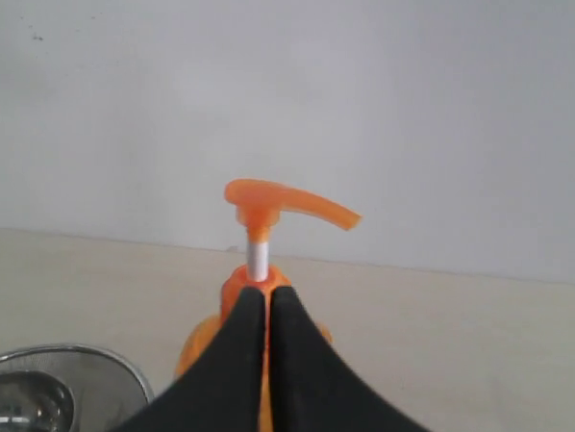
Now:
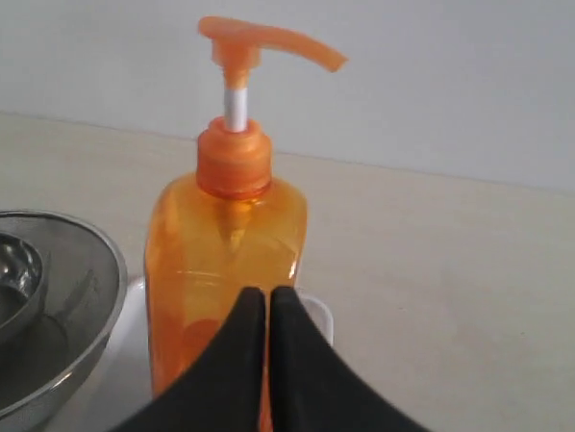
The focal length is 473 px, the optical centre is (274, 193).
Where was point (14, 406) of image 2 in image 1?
out of view
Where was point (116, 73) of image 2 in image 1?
[146, 198]
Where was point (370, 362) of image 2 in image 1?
out of view
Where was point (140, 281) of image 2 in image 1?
hidden
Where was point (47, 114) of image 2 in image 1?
[82, 240]
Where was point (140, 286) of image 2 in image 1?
hidden
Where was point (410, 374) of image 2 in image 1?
out of view
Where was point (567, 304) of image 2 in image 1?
out of view
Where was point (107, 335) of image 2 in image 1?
out of view
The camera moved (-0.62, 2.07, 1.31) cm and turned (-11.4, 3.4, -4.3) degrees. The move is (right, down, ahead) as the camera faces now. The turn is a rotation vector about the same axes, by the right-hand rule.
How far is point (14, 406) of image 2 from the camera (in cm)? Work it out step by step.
Match in image 1: out of view, so can't triangulate
Depth by eye ≈ 27.3 cm
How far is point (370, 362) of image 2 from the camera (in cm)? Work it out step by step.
Match in image 1: out of view, so can't triangulate
Depth by eye ≈ 41.1 cm
